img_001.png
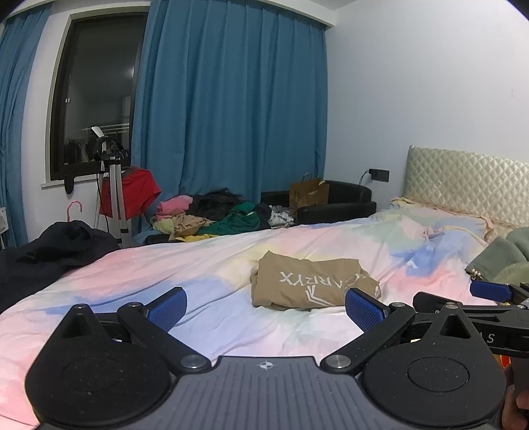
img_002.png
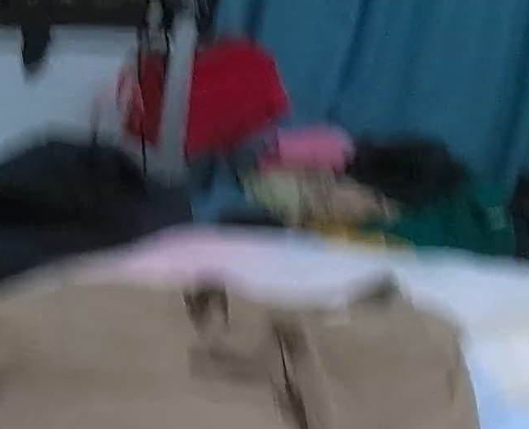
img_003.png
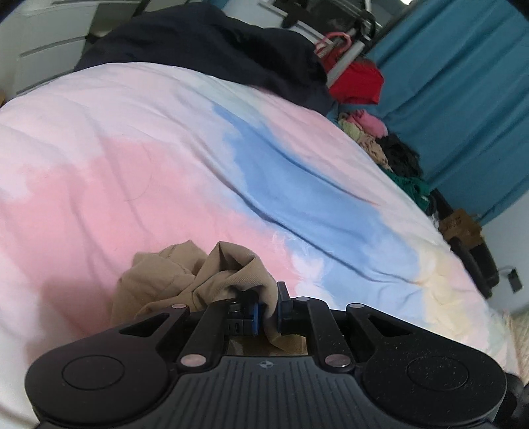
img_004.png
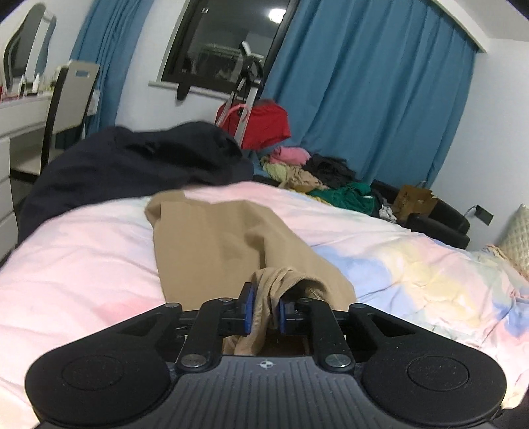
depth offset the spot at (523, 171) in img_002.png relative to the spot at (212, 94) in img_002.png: 1.6 ft
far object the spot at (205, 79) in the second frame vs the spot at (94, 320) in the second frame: the spot at (205, 79) in the second frame
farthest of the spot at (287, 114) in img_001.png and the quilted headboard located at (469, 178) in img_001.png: the spot at (287, 114) in img_001.png
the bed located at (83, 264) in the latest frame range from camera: 1.0 ft
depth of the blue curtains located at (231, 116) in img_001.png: 5.9 ft
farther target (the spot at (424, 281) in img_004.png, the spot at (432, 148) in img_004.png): the spot at (432, 148) in img_004.png
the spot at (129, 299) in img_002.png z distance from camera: 1.9 ft
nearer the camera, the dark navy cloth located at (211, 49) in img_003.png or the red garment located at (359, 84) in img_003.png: the dark navy cloth
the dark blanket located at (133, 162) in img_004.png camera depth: 1.5 ft
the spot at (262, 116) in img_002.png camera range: 5.0 ft
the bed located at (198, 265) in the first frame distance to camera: 2.0 ft
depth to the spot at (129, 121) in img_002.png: 5.0 ft
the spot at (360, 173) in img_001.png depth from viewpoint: 6.6 ft
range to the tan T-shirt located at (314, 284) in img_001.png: 1.8 ft
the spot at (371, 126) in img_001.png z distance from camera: 6.0 ft
